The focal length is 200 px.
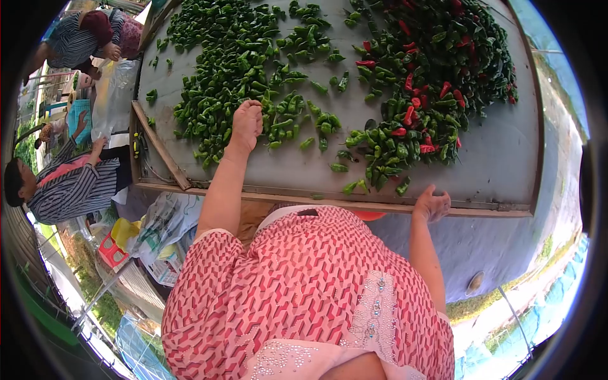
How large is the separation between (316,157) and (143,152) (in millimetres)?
820

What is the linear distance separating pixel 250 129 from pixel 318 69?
0.274 m

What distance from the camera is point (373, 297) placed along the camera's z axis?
0.623ft

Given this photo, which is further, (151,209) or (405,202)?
(151,209)

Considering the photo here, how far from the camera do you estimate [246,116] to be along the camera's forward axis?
1.318ft

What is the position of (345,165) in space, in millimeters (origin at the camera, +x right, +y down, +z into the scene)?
(132, -66, 534)

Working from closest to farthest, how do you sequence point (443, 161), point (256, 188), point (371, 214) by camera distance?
point (443, 161) < point (256, 188) < point (371, 214)

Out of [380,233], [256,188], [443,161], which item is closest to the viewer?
[443,161]

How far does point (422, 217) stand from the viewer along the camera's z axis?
17.16 inches

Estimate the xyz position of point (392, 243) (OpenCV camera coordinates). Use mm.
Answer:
(812, 477, 1495)

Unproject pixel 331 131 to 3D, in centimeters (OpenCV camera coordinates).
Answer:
(9.0, -15.5, 50.9)

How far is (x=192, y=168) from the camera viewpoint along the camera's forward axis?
0.649 m

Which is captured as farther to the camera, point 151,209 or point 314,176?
point 151,209

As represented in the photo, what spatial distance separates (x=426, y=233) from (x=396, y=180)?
0.175 metres

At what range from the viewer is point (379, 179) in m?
0.519

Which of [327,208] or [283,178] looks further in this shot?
[283,178]

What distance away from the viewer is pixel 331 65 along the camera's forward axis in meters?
0.468

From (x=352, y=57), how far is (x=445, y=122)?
331 millimetres

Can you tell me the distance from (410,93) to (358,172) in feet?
0.907

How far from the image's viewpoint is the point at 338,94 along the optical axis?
48.9 centimetres

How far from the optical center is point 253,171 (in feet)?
1.982

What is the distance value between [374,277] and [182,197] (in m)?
1.218

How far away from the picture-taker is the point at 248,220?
3.854ft
